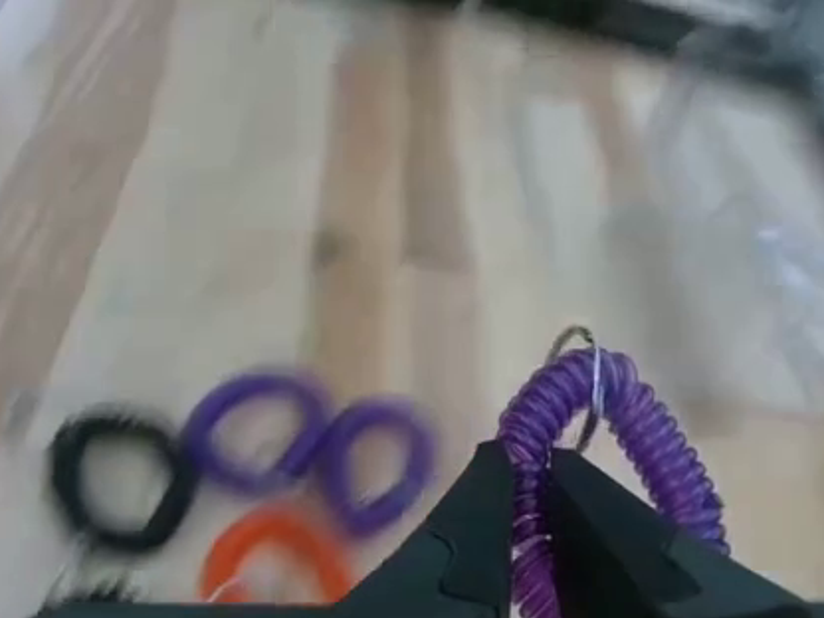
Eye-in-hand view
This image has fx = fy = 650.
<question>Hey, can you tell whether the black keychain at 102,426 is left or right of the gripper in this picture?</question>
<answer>left</answer>
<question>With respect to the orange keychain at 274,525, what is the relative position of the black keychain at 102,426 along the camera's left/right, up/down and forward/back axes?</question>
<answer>58 mm to the left, 34 mm up, 2 mm back</answer>
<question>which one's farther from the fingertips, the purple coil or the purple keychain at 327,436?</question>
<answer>the purple keychain</answer>
